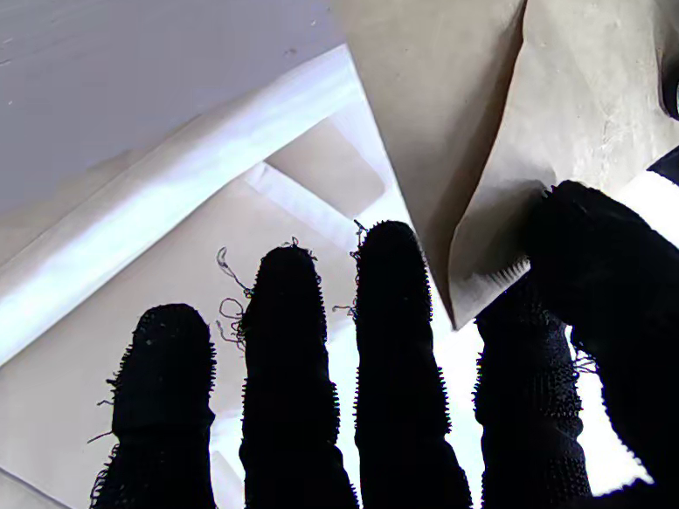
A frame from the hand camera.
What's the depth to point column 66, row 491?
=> I'd say 0.525 m.
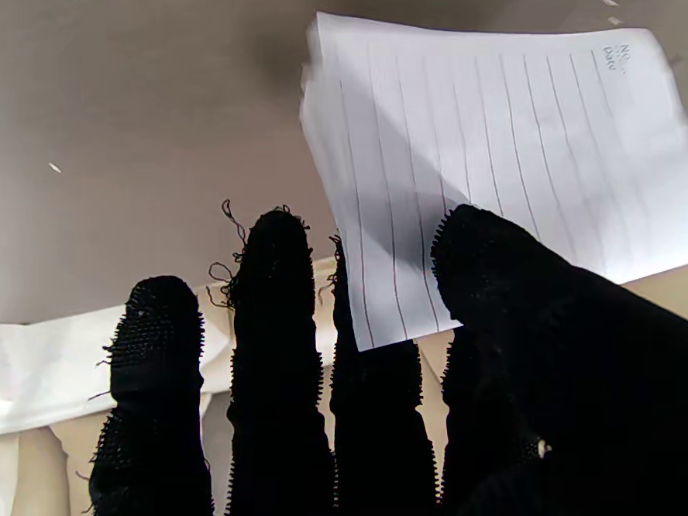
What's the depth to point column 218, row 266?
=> I'd say 0.430 m.
